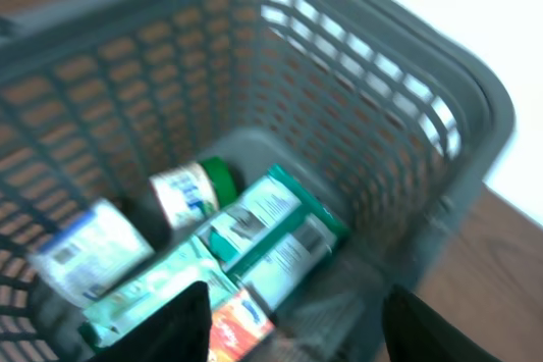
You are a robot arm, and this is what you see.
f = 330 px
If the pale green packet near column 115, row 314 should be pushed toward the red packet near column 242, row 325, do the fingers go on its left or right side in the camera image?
left

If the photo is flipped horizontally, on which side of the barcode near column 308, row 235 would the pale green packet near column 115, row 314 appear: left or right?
right

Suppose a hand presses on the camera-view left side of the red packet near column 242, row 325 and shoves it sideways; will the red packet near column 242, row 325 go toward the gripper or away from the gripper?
toward the gripper

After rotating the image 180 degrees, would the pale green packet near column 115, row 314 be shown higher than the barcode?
yes

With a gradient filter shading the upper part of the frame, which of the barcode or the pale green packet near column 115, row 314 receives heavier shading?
the barcode

